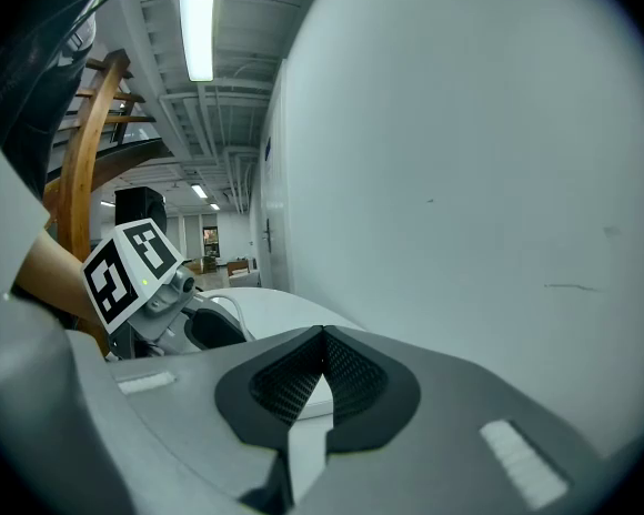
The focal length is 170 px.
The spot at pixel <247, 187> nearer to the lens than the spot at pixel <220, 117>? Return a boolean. False
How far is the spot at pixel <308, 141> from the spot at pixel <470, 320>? 62.8 centimeters
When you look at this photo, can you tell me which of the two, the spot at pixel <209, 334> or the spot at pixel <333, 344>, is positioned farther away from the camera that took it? The spot at pixel <209, 334>
